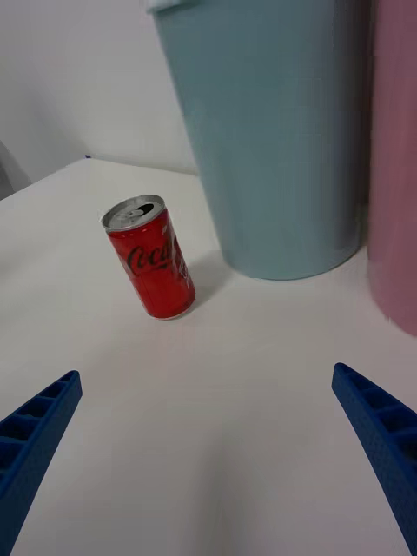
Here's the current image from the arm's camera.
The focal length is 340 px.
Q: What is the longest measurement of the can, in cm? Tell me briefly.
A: Approximately 11.2 cm.
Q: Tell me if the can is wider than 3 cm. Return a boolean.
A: true
